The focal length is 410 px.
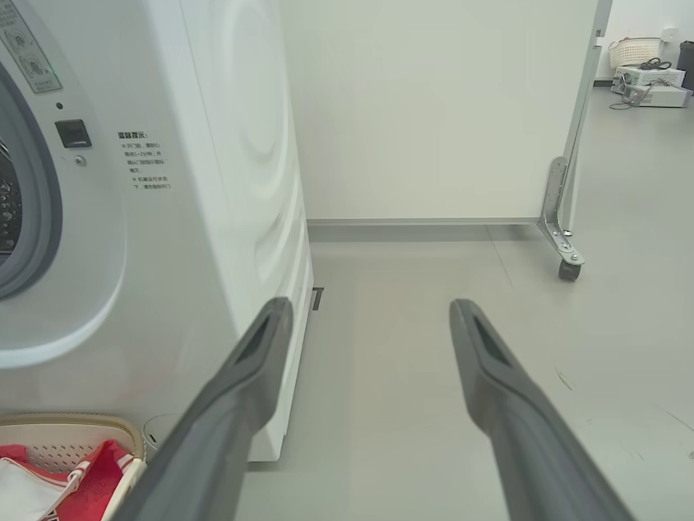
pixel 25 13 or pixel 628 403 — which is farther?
pixel 628 403

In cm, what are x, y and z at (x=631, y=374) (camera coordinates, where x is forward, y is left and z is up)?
(66.9, -48.1, -19.2)

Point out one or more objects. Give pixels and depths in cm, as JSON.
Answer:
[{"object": "gasket", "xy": [44, 224], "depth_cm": 35.4}]

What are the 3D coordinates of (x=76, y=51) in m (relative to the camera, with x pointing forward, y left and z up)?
(0.267, 0.178, 0.138)

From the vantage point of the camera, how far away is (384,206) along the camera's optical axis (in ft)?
3.325

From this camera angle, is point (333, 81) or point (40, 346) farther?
point (333, 81)

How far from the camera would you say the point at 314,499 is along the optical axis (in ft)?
1.702

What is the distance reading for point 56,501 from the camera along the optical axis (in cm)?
42.0

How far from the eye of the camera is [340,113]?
2.920 feet

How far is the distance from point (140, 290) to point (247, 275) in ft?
0.342

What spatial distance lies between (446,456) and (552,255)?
24.69 inches

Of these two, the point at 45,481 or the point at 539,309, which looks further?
the point at 539,309

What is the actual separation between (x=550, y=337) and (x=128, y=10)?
78.2 centimetres

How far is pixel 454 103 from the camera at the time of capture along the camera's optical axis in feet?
2.838

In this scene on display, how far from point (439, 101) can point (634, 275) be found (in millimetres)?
588

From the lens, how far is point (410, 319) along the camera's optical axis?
81.2 centimetres

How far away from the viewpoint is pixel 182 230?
1.109 feet

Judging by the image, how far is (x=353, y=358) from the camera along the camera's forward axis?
2.397 feet
